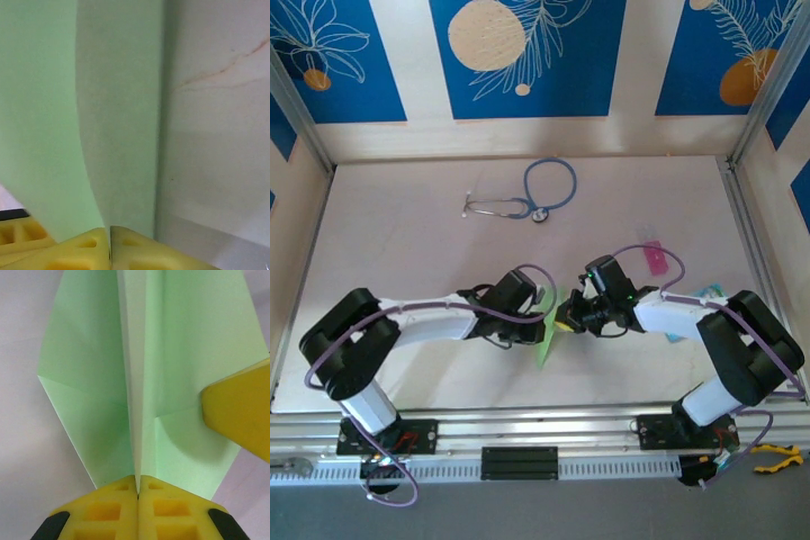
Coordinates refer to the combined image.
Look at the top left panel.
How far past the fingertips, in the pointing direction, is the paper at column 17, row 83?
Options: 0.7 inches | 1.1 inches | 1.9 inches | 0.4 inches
1.9 inches

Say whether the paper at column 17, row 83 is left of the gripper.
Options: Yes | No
Yes

